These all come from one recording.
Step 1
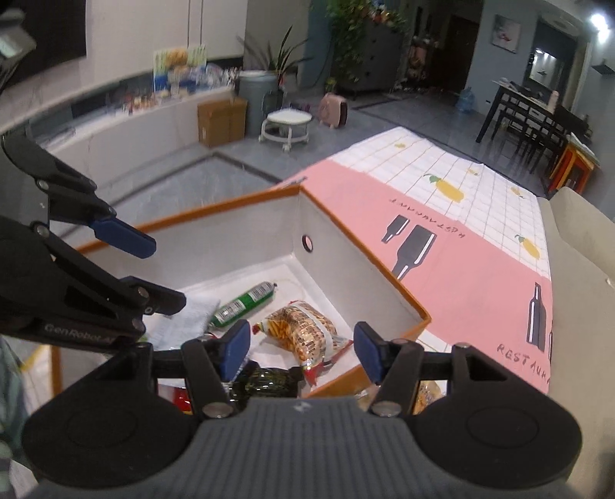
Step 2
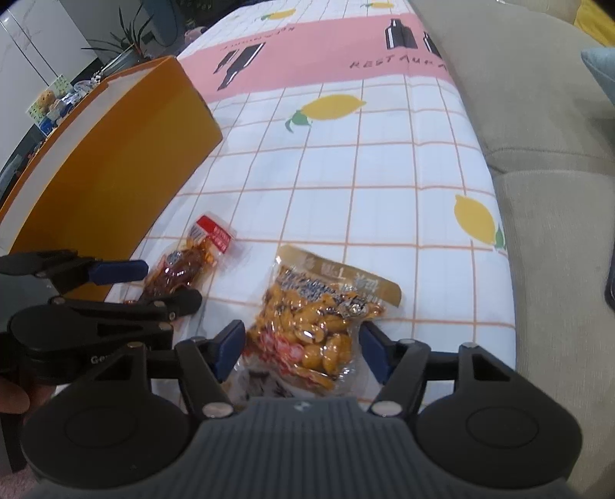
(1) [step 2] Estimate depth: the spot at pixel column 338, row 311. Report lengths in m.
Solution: Roughly 0.13 meters
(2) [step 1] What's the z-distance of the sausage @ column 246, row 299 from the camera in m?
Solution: Roughly 0.32 meters
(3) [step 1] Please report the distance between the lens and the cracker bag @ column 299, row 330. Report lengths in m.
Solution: Roughly 0.27 meters
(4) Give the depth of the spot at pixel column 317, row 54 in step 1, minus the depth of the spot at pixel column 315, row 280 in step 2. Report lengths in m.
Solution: 2.12 meters
